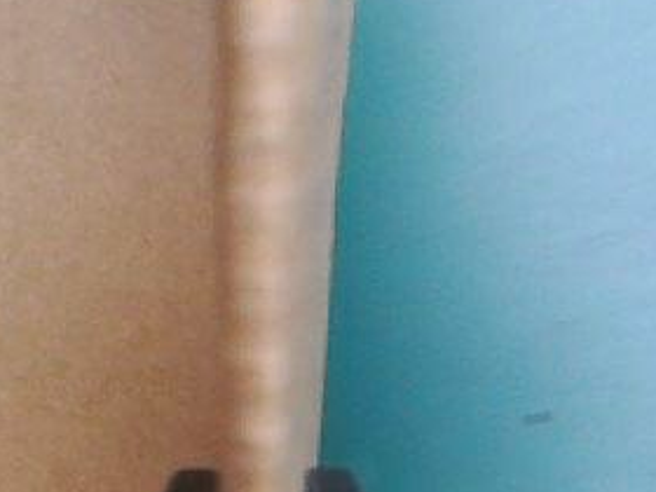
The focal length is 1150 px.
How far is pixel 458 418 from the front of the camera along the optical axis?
282mm

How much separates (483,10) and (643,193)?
57 mm

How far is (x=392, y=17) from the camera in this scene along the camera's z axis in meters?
0.283

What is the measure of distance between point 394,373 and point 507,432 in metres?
0.030

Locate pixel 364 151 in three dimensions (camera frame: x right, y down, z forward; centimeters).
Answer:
(0.9, -2.3, 28.5)

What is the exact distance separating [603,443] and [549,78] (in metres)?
0.087

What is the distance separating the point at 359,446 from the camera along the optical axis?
0.932ft

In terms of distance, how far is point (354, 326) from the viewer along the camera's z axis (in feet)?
0.933

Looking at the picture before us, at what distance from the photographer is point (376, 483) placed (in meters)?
0.284

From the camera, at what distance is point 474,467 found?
0.924 ft

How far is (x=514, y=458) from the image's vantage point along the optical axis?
0.921ft

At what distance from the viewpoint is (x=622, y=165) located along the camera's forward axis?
0.913 feet

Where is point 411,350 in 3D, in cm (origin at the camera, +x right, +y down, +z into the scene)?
(2.0, 2.5, 28.3)

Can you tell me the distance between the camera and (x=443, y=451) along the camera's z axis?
11.12 inches

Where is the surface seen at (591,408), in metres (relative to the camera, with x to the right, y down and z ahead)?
(0.062, 0.039, 0.279)
